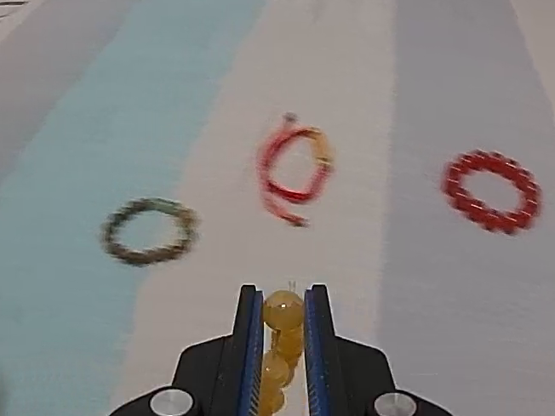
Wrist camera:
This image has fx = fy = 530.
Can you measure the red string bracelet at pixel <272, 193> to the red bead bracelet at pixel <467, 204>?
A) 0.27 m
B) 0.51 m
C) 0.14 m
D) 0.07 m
C) 0.14 m

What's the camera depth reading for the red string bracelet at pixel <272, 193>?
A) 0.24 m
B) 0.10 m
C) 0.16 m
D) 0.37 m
D) 0.37 m

